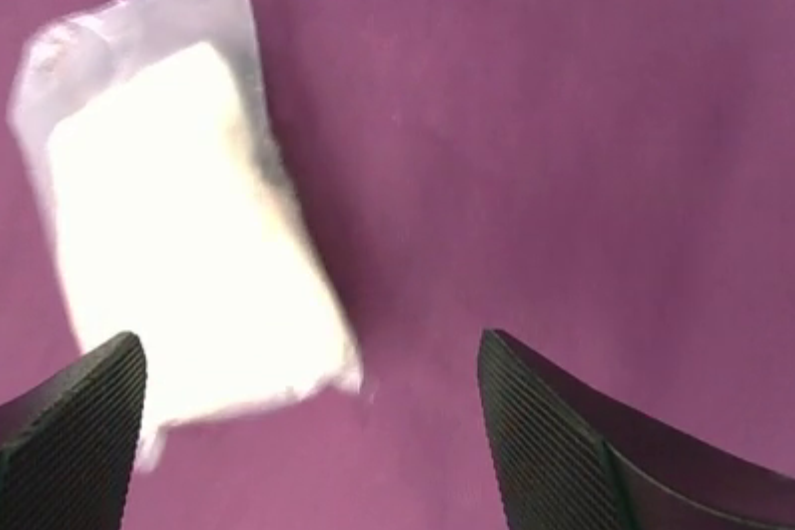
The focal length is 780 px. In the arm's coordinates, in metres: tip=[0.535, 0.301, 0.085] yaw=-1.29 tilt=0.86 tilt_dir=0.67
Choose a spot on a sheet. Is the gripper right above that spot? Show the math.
Sheet: pixel (612, 23)
Spot straight below the gripper: (405, 297)
Error right in the picture: about 0.049 m
Error up in the picture: about 0.067 m
Picture right, in the arm's axes = (cos(yaw), sin(yaw)) = (cos(-1.29), sin(-1.29)) = (0.277, -0.961)
Picture up, in the arm's axes = (-sin(yaw), cos(yaw)) = (0.961, 0.277)
Move = error right * picture right + error up * picture up = 0.049 * (0.277, -0.961) + 0.067 * (0.961, 0.277) = (0.078, -0.029) m
Target = tip + move = (0.535, 0.301) + (0.078, -0.029) = (0.613, 0.272) m
Distance to move = sqrt(0.078^2 + (-0.029)^2) = 0.083 m
Lined up (within 0.02 m)? 0.083 >= 0.02, so no
